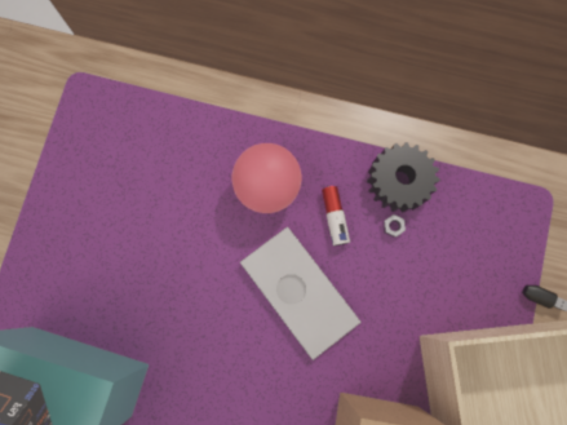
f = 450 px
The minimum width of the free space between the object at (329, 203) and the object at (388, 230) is 3.2 centimetres.
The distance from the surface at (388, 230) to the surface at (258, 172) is 12.5 centimetres.
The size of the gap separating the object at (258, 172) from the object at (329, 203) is 2.3 centimetres.
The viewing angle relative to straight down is 12 degrees.
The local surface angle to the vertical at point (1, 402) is 50 degrees.
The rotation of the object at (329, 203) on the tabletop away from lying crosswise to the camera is 79 degrees.
